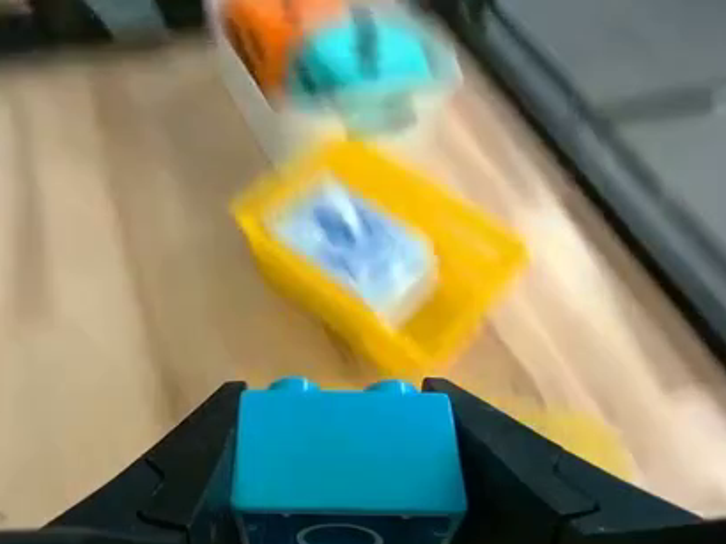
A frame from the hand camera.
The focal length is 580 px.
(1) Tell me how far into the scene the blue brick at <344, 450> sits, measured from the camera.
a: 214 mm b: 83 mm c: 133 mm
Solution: b
